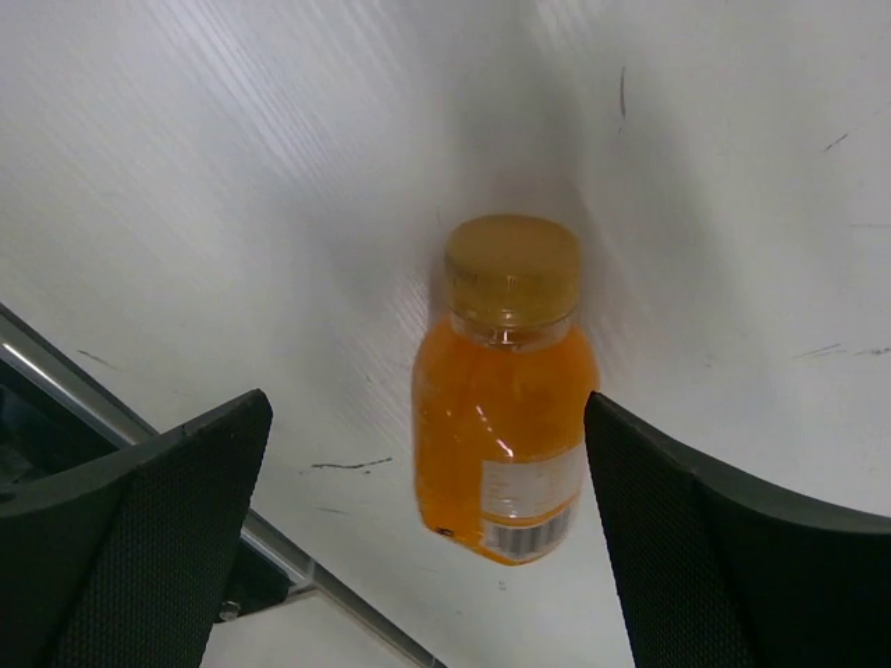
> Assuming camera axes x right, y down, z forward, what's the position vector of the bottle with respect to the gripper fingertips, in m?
(0.024, -0.006, 0.010)
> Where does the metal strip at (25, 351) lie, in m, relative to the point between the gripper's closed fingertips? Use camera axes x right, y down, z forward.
(-0.171, -0.011, 0.078)
